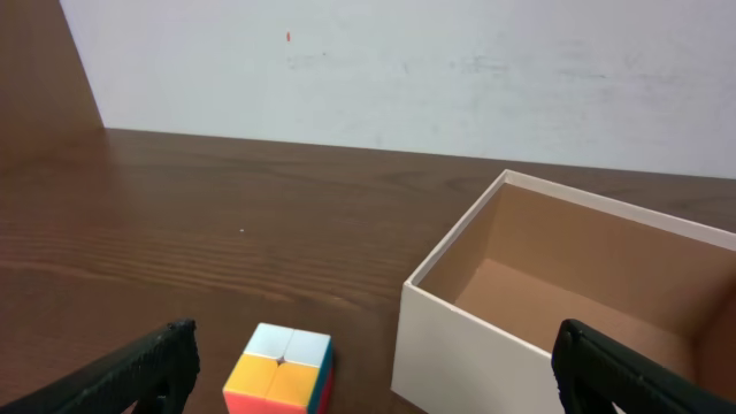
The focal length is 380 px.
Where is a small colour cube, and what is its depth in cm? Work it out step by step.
Pixel: (280, 381)
Endpoints: (234, 368), (331, 368)
Apparent size = 331 - 234 = 97 px
True size: about 5.8 cm
Distance from the camera = focal length * true size / apparent size = 380 * 5.8 / 97 = 22.7 cm
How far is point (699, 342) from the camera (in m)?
0.29
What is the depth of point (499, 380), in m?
0.19
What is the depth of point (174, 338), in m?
0.09
